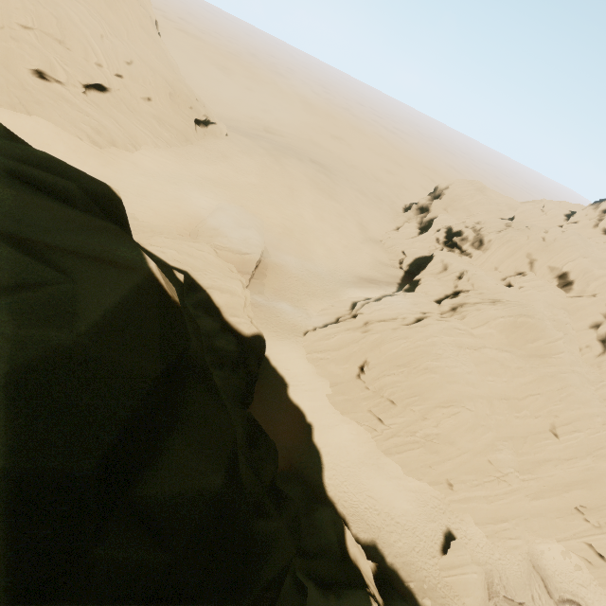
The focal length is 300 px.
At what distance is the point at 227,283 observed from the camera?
21562 millimetres

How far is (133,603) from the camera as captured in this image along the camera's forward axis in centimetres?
230

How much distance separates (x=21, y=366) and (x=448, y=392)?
30.5 metres

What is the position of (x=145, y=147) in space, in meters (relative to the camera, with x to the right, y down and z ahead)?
(-21.46, -21.21, 41.25)

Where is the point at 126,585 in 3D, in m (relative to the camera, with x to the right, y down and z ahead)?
(-1.31, 2.09, 2.24)

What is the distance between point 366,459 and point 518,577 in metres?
17.3

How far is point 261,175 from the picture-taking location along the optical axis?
50.2 meters

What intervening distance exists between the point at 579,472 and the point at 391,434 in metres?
17.8

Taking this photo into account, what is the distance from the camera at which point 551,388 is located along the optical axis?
30.9 meters

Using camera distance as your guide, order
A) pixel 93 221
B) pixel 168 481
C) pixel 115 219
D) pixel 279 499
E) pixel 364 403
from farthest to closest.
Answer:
pixel 364 403
pixel 279 499
pixel 115 219
pixel 93 221
pixel 168 481

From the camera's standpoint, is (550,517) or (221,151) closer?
(550,517)

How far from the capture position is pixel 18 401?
1603 mm

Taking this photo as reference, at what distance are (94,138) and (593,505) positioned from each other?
68840 millimetres

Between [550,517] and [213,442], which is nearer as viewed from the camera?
[213,442]

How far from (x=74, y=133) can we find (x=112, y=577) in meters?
47.9

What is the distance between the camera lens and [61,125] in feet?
115

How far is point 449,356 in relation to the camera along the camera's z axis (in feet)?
94.6

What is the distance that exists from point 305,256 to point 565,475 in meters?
38.4

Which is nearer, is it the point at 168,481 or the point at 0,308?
the point at 0,308

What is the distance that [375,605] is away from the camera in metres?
17.6

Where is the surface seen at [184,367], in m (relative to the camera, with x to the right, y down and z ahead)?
(-1.35, 0.74, 3.45)

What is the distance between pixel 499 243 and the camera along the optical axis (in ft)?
151

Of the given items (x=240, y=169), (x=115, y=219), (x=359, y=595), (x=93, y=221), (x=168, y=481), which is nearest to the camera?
(x=168, y=481)
